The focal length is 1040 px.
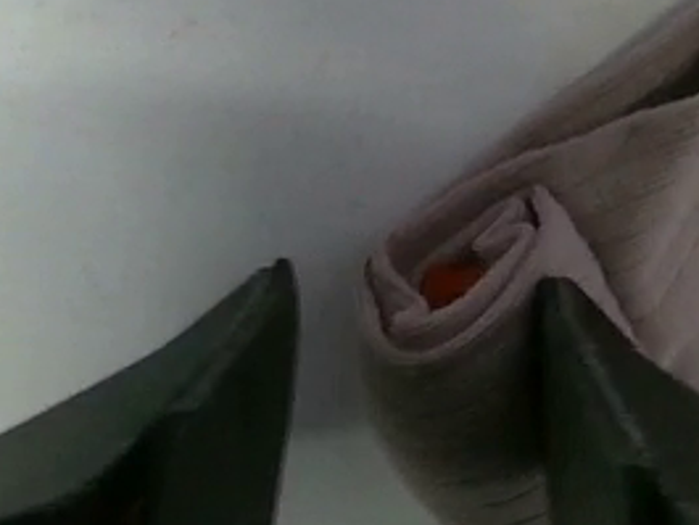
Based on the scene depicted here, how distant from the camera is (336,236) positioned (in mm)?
160

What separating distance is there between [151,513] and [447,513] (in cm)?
7.7

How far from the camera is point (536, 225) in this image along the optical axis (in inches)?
6.12

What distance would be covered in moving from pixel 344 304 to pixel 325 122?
3.0 centimetres

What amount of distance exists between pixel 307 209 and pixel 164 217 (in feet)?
0.068

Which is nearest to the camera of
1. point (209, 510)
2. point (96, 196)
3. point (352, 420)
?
point (209, 510)

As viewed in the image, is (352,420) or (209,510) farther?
(352,420)

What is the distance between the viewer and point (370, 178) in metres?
0.157

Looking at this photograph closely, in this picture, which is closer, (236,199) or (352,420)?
(236,199)

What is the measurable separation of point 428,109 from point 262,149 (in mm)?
26

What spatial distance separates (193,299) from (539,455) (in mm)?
57

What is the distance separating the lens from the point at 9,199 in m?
0.146

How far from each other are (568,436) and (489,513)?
0.036m

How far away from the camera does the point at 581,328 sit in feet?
0.397

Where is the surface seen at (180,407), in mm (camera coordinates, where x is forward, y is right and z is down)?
(99, -15, 13)

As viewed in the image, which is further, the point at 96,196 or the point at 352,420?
the point at 352,420

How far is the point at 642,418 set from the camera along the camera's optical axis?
0.092 metres

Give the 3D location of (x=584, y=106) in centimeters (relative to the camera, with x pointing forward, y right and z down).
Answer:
(15.8, 3.7, -2.4)

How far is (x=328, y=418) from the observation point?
0.568 ft

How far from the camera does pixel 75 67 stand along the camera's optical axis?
14.0 centimetres

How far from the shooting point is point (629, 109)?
6.27 inches

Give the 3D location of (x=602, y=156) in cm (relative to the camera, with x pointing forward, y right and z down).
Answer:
(15.8, 4.0, -1.6)

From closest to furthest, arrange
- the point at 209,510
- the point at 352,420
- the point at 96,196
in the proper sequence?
1. the point at 209,510
2. the point at 96,196
3. the point at 352,420
